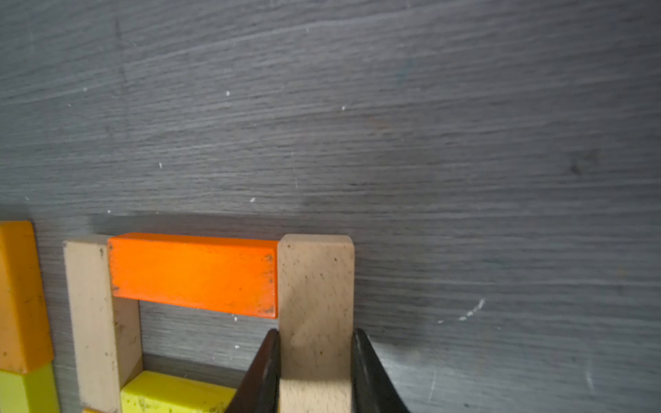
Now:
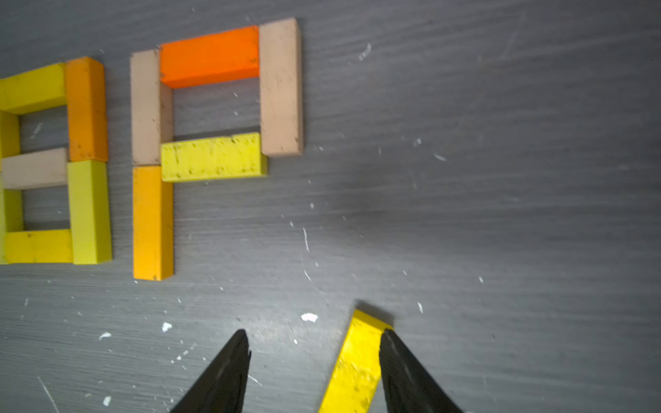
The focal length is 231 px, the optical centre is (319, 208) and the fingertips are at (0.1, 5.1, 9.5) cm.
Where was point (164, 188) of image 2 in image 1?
out of view
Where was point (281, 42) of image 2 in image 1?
[325, 287]
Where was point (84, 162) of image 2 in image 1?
[14, 375]
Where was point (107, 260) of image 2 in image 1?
out of view
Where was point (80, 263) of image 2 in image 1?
out of view
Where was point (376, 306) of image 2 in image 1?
out of view
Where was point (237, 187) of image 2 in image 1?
out of view
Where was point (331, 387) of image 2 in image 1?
out of view
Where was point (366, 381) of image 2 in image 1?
out of view
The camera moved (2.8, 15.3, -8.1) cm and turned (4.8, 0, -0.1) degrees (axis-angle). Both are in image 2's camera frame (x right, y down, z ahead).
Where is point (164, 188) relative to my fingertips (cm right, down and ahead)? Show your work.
In image 1: out of view, so can't triangulate
Depth by eye ≈ 20.2 cm
Right of the camera ≈ -13.6 cm
Down from the camera ≈ -1.6 cm
From the fingertips = (right, down, depth) − fingertips = (-13.6, -1.6, 20.2) − (0.1, 5.1, 9.5) = (-13.7, -6.7, 10.7) cm
Would the fingertips close on that exact spot? no
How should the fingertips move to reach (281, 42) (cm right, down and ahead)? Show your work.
In image 1: (325, 287)
Lens distortion: small
Corrected for the turn = (325, 287) rotated by (-4.8, 0, 0.1) degrees = (325, 309)
Parallax in y = 309 − 42 = 267 px
Pixels from centre = 309 − 208 = 101 px
Depth = (focal length × move down − pixels from centre × move ahead) / parallax = (231 × 15.3 − 101 × (-8.1)) / 267 = (3534.3 − (-818.1)) / 267 = 4352.4 / 267 = 16.3 cm
Right of the camera ≈ -2.7 cm
Down from the camera ≈ -10.9 cm
From the fingertips = (right, down, depth) − fingertips = (-2.7, -10.9, 16.3) − (0.1, 5.1, 9.5) = (-2.8, -16.0, 6.8) cm
Would the fingertips close on that exact spot? no
